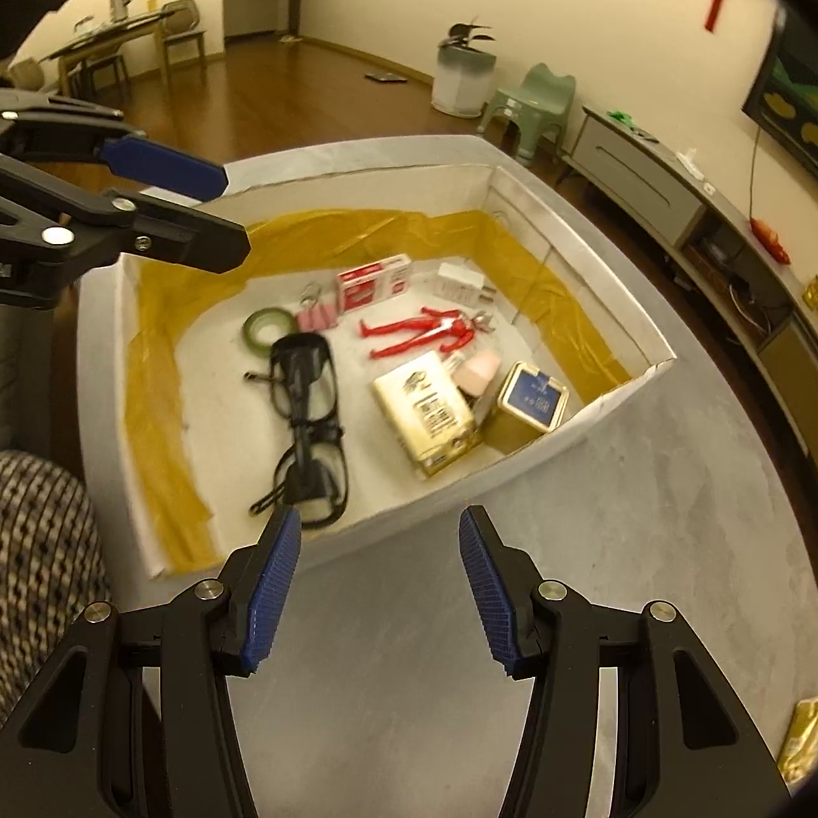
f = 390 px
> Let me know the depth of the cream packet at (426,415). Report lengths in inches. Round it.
Roughly 9 in.
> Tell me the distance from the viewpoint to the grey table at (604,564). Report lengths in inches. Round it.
10 in from the camera.
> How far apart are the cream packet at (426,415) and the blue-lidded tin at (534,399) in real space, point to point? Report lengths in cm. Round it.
That's roughly 7 cm.
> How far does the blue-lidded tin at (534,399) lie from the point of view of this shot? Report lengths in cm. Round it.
Close to 24 cm.
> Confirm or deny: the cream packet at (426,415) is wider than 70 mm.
no
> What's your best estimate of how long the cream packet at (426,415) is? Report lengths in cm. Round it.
Roughly 7 cm.
